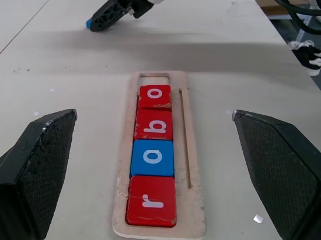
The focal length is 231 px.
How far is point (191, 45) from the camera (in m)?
0.305
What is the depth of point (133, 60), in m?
0.288
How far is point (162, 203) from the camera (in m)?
0.151
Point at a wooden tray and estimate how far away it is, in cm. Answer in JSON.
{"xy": [122, 152], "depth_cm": 18.9}
